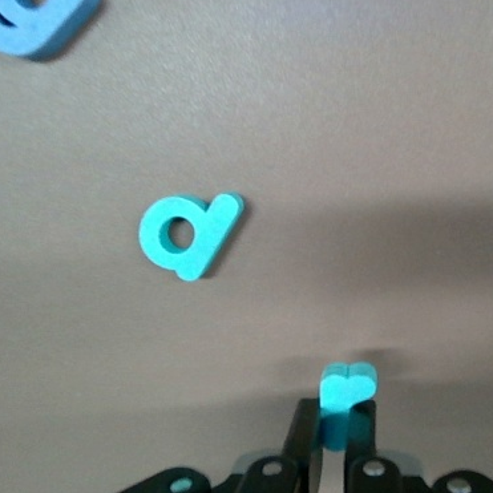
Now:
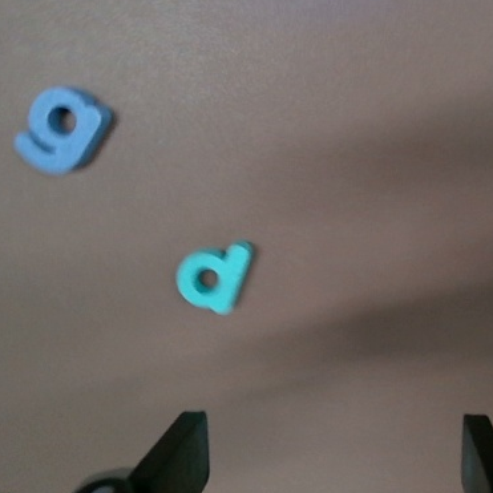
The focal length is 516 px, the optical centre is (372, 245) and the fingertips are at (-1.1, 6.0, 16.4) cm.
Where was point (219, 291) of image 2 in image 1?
[191, 252]
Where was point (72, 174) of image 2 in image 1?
[32, 62]
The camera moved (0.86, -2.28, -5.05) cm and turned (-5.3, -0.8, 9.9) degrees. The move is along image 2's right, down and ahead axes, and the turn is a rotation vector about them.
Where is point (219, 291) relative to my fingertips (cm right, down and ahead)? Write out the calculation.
In image 1: (191, 252)
Lens distortion: small
Without the rotation = (191, 252) rotated by (5.3, 0.8, -9.9) degrees = (199, 235)
Disparity in y = 235 - 291 = -56 px
Pixels from centre = 235 - 245 = -10 px
Depth = (focal length * move down - pixels from centre * move ahead) / disparity = (516 * (-2.28) - (-10) * (-5.05)) / (-56) = (-1176.48 - 50.5) / (-56) = -1226.98 / (-56) = 21.9 cm
Right of the camera = (x - centre x) * depth / focal length = (219 - 372) * 21.9 / 516 = -6.5 cm
Down from the camera = (y - centre y) * depth / focal length = (291 - 245) * 21.9 / 516 = 2.0 cm
From the fingertips = (right, down, depth) - fingertips = (-6.5, 2.0, 21.9) - (-1.1, 6.0, 16.4) = (-5.4, -4.0, 5.5) cm
Would closing now pinch that exact spot? no
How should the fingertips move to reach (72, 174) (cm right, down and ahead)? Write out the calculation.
In image 1: (32, 62)
Lens distortion: small
Without the rotation = (32, 62) rotated by (5.3, 0.8, -9.9) degrees = (0, 72)
Disparity in y = 72 - 174 = -102 px
Pixels from centre = 72 - 245 = -173 px
Depth = (focal length * move down - pixels from centre * move ahead) / disparity = (516 * (-2.28) - (-173) * (-5.05)) / (-102) = (-1176.48 - 873.65) / (-102) = -2050.13 / (-102) = 20.1 cm
Right of the camera = (x - centre x) * depth / focal length = (72 - 372) * 20.1 / 516 = -11.7 cm
Down from the camera = (y - centre y) * depth / focal length = (174 - 245) * 20.1 / 516 = -2.8 cm
From the fingertips = (right, down, depth) - fingertips = (-11.7, -2.8, 20.1) - (-1.1, 6.0, 16.4) = (-10.6, -8.8, 3.7) cm
Would closing now pinch that exact spot? no
